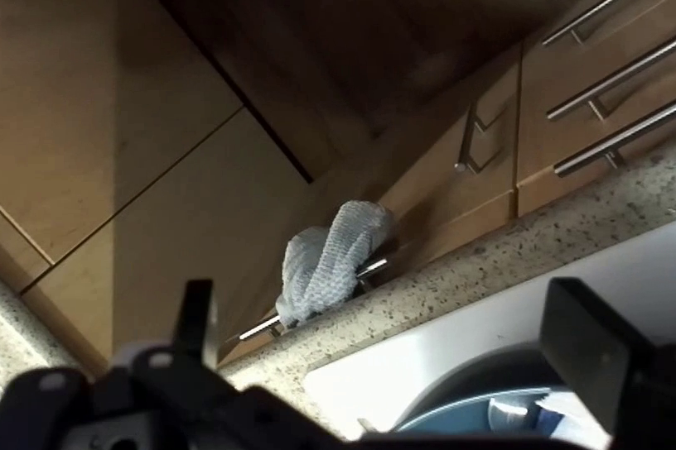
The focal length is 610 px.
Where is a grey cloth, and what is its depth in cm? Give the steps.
Location: (327, 252)
Edge pixels: (284, 325), (362, 201)
Size in pixels = sqrt((362 - 284)^2 + (325 - 201)^2) = 146 px
Real size ≈ 16.0 cm
Depth = focal length * real size / size in pixels = 610 * 16.0 / 146 = 66.8 cm
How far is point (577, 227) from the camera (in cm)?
39.4
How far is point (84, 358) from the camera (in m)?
0.731
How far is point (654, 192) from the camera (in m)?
0.365
